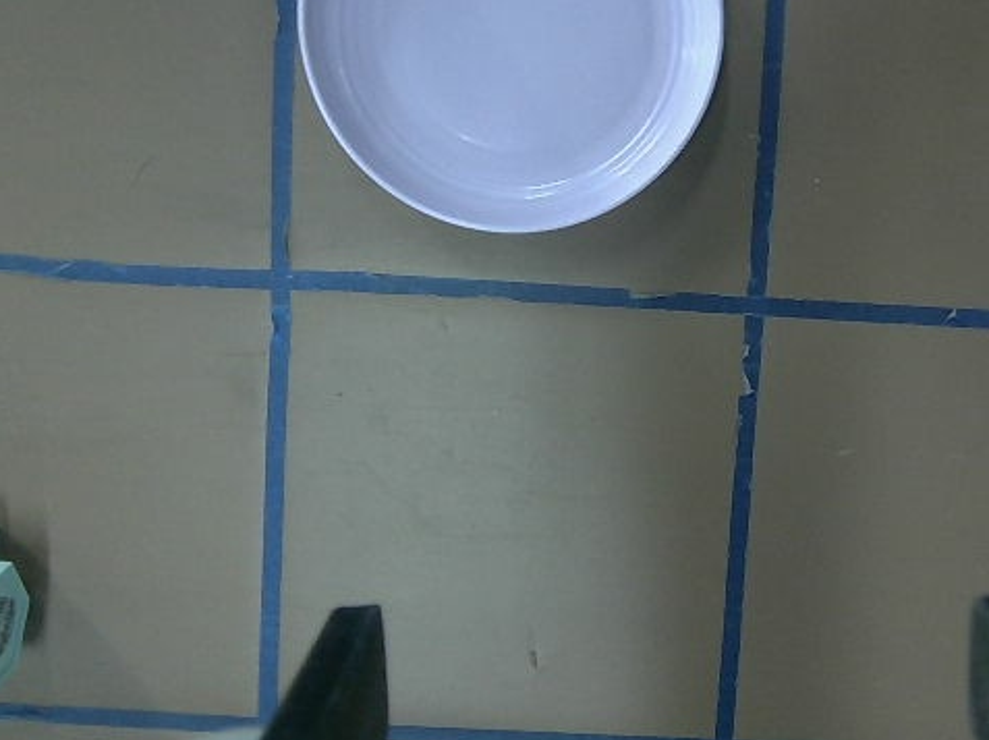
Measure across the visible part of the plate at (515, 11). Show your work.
True size ≈ 20.2 cm
Edge pixels: (299, 18), (722, 18)
Size in the image = 722 − 299 = 423 px
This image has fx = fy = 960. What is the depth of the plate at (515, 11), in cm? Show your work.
Distance from the camera = focal length × true size ÷ size in the image = 960 × 20.2 ÷ 423 = 45.8 cm
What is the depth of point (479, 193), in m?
0.479
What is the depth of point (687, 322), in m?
0.498
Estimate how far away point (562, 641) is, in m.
0.512
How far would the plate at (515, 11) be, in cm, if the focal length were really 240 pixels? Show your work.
Distance from the camera = focal length × true size ÷ size in the image = 240 × 20.2 ÷ 423 = 11.5 cm
